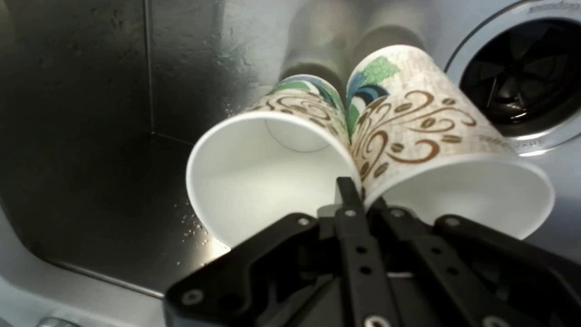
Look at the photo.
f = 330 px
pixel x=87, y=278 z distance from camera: 199 mm
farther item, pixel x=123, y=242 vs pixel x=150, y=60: Pixel x=150, y=60
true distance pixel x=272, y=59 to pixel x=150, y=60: 103 mm
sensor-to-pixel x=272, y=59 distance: 259 mm
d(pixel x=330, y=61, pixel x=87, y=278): 216 mm
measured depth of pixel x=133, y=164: 283 mm
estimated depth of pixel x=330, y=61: 252 mm
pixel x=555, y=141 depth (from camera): 255 mm
